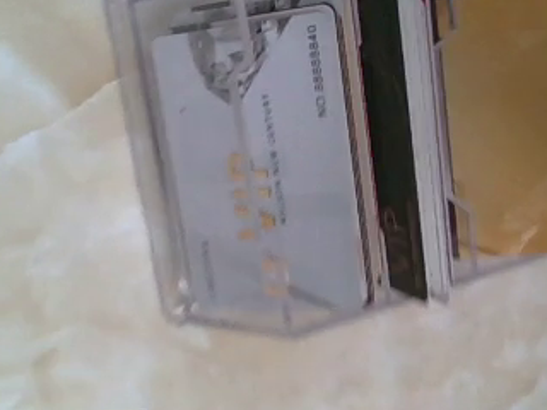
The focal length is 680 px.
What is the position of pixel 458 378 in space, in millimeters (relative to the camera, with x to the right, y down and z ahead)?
(85, 79, 303)

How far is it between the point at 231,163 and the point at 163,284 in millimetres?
48

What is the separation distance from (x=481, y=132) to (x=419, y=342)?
112 mm

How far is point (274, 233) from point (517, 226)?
3.16 inches

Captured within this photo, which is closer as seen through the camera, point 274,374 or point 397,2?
point 397,2

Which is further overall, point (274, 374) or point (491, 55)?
point (274, 374)

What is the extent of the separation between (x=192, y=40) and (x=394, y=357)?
0.158 m

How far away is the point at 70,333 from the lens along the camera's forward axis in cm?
20.5

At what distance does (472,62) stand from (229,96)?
7.7 cm

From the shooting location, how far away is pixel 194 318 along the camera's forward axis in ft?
0.745

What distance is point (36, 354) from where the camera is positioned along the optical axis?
200 millimetres

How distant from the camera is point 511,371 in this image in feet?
1.064

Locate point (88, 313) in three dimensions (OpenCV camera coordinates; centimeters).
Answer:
(-5.6, 3.3, 20.7)

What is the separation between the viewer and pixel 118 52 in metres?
0.204

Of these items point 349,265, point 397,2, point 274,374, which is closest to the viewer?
point 397,2

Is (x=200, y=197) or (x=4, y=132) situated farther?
(x=200, y=197)

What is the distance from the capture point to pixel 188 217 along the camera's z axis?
219 mm

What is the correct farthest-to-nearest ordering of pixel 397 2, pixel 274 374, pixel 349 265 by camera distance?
pixel 274 374 > pixel 349 265 > pixel 397 2

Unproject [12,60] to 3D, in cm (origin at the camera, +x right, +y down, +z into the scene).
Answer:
(-7.2, -4.0, 18.8)

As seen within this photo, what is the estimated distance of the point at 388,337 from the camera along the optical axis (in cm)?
27.7

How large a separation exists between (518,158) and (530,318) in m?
0.147

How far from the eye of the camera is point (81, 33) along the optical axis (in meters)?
0.197

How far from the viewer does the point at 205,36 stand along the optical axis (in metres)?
0.194
